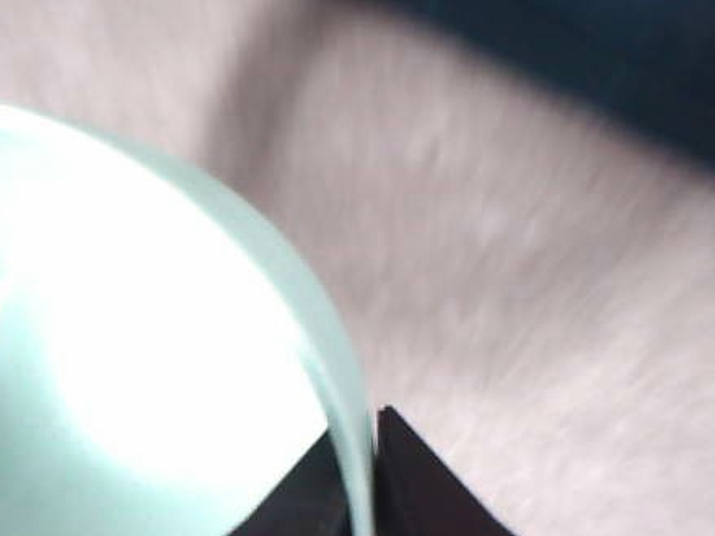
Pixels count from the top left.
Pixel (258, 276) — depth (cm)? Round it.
9 cm.
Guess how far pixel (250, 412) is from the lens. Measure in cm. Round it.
16 cm.
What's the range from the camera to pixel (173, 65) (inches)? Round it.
8 in.
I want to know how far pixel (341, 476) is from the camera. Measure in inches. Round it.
4 in.
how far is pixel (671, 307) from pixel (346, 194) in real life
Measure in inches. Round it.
3 in.
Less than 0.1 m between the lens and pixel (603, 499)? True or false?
False.
